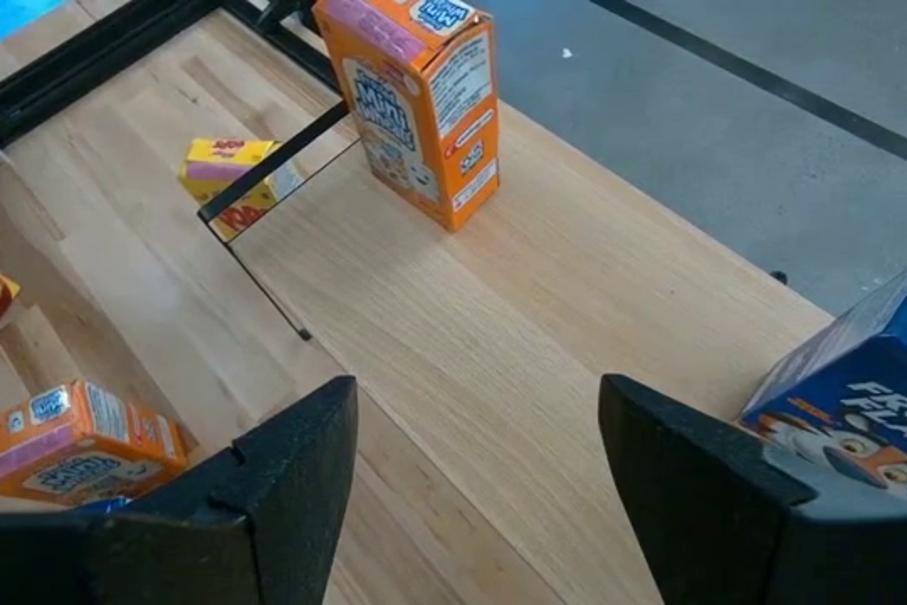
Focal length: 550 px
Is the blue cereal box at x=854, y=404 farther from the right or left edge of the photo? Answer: left
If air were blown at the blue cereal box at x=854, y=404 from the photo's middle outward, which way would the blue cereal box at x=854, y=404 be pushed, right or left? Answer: right
